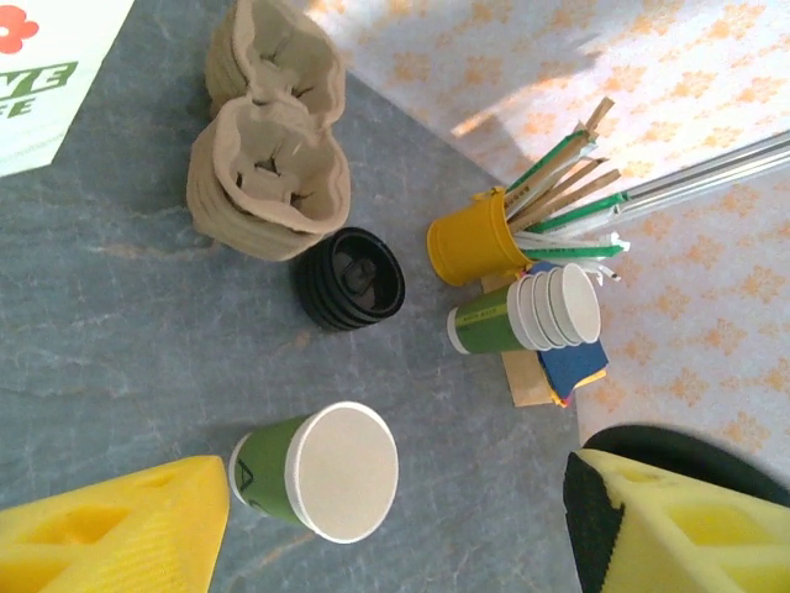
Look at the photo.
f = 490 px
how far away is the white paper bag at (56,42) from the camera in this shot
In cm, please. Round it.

It's about 21cm away.

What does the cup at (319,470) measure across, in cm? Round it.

Looks like 8cm.

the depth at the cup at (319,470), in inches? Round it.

14in or so.

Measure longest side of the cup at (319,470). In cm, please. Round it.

11cm end to end.

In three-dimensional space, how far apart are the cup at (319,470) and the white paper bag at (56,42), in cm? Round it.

Looks like 29cm.

